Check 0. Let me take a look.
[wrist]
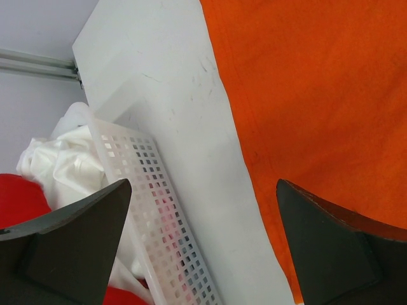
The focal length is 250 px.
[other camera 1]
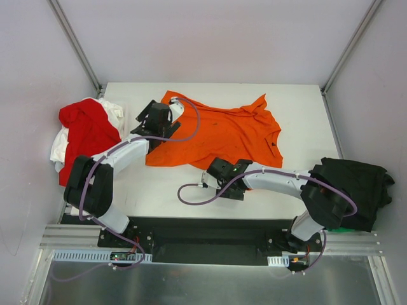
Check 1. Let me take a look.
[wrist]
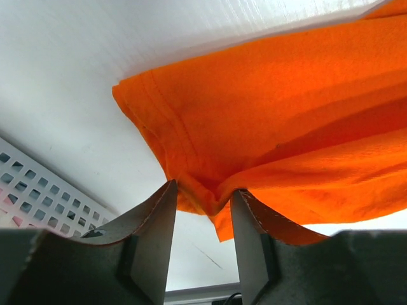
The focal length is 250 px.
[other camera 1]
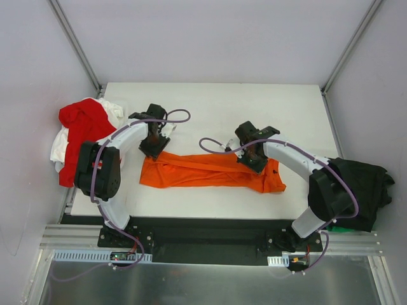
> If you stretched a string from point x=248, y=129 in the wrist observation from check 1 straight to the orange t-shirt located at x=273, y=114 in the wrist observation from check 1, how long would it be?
1.8 cm
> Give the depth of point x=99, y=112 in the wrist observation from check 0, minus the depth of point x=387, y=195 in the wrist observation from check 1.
27.0 cm
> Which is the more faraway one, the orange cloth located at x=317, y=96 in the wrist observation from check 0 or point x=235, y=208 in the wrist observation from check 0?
Point x=235, y=208 in the wrist observation from check 0
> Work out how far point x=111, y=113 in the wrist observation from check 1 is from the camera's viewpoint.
17.2 cm
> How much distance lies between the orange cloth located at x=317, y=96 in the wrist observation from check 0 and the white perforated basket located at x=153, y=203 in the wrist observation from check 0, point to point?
20.1 cm
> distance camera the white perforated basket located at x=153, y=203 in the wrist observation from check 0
28.4 cm
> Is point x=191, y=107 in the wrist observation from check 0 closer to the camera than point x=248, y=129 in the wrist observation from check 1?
Nope
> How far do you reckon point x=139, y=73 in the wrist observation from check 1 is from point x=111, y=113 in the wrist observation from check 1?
4.1 cm
